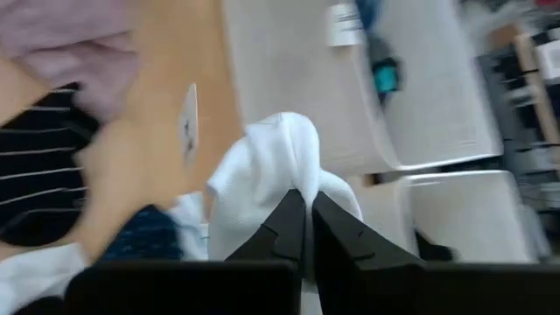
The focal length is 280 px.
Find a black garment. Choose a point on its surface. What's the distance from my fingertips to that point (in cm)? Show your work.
Where the fingertips would meet: at (309, 206), depth ≈ 10.9 cm
Black garment: at (51, 130), depth ≈ 25.9 cm
Ahead = object depth − fingertip depth = 25.9 − 10.9 = 15.0 cm
Right of the fingertips ≈ -22.4 cm
Down from the fingertips ≈ -4.3 cm
Straight-line distance = √(ahead² + right² + down²) = √(15.0² + (-22.4)² + (-4.3)²) = 27.3 cm
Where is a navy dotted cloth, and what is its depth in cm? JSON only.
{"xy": [146, 241], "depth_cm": 28.9}
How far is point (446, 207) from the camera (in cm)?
43.5
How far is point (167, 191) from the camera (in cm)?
32.1
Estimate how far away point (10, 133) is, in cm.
24.4
